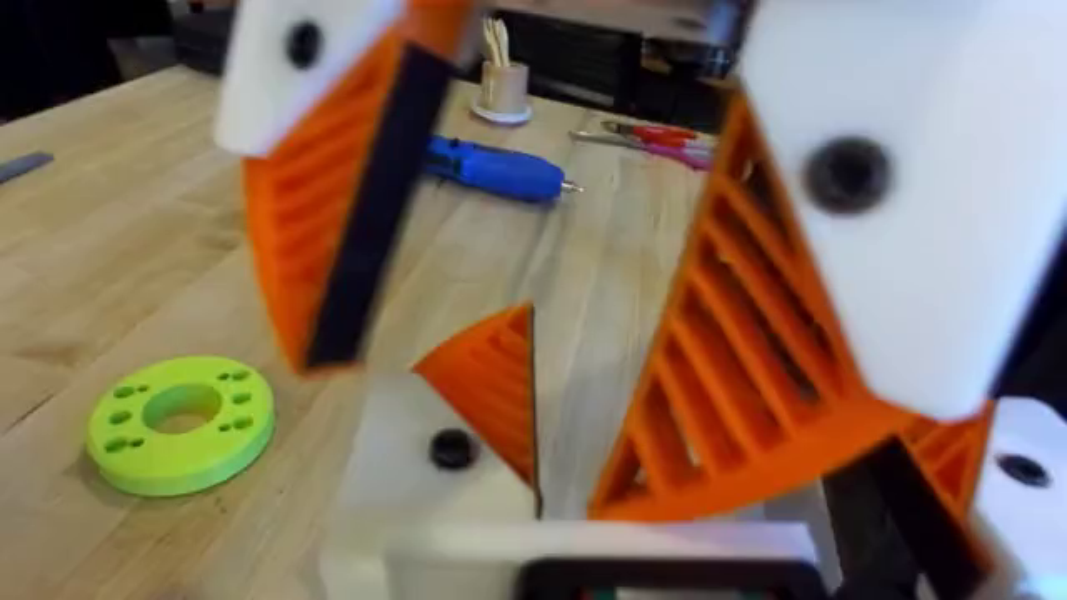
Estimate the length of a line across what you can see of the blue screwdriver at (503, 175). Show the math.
True size ≈ 4.5 cm
Opposite edges: (498, 194), (510, 151)
Size in pixels = sqrt((510 - 498)^2 + (194 - 151)^2) = 45 px
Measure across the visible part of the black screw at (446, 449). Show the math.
True size ≈ 1.1 cm
Opposite edges: (430, 449), (475, 449)
Size in pixels = 475 - 430 = 45 px
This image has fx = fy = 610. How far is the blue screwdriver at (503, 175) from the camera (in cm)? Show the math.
Depth = focal length * true size / size in pixels = 610 * 4.5 / 45 = 61.0 cm
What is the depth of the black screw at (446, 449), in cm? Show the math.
Depth = focal length * true size / size in pixels = 610 * 1.1 / 45 = 14.9 cm
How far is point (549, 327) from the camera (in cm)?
46.1
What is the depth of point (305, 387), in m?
0.376
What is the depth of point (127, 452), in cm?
29.9
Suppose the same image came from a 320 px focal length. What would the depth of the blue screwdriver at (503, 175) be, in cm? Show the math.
Depth = focal length * true size / size in pixels = 320 * 4.5 / 45 = 32.0 cm
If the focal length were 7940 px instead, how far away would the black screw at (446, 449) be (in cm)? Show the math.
Depth = focal length * true size / size in pixels = 7940 * 1.1 / 45 = 194.1 cm
